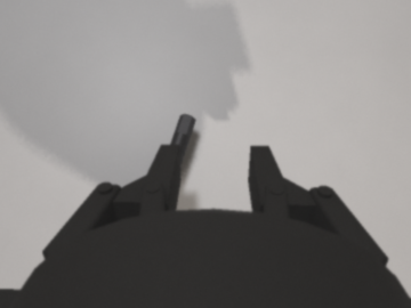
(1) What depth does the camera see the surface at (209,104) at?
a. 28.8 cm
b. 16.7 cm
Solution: b.
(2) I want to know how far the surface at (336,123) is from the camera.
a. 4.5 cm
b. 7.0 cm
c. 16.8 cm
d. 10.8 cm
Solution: c.
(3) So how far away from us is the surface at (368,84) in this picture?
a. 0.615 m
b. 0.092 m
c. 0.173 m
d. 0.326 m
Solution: c.
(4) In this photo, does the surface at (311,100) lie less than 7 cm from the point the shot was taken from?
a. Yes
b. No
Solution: b.
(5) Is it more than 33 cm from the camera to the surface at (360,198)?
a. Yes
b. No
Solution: b.
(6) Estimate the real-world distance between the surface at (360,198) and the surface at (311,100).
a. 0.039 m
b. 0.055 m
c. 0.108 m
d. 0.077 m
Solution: b.
